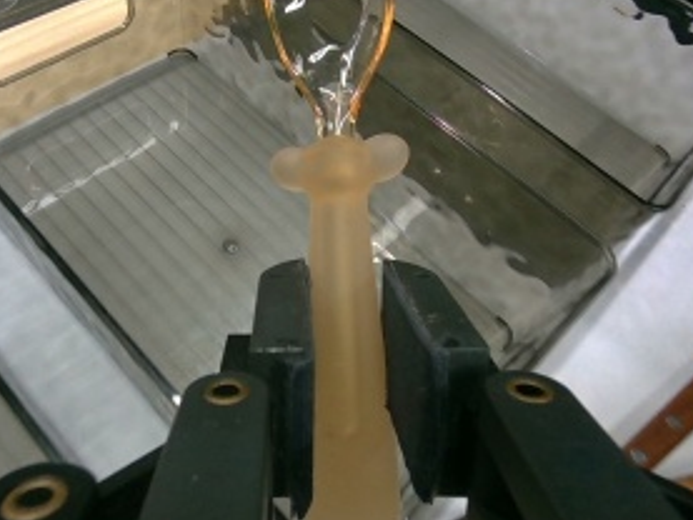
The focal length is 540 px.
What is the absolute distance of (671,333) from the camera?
29.4 centimetres

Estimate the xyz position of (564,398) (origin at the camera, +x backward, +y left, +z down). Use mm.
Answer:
(-71, -27, 18)

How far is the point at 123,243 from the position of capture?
0.828 feet

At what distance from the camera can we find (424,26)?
1.254 feet

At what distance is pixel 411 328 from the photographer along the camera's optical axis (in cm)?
8.4

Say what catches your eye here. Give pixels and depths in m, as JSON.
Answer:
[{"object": "frosted utensil handle", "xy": [349, 381], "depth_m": 0.093}]

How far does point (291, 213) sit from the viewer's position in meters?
0.281

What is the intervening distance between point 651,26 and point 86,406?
0.360 metres

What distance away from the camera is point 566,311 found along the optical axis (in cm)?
20.7

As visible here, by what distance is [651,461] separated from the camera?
0.242 metres

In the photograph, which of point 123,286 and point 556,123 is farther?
point 556,123

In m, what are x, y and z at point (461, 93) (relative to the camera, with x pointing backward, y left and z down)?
(-0.252, -0.051, -0.075)

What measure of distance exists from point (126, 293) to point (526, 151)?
0.622 ft

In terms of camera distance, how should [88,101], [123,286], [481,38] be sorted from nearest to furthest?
[123,286] → [88,101] → [481,38]

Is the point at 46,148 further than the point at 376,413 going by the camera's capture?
Yes

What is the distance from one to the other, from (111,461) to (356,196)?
170 millimetres

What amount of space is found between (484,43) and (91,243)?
292mm

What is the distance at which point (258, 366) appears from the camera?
0.076 metres
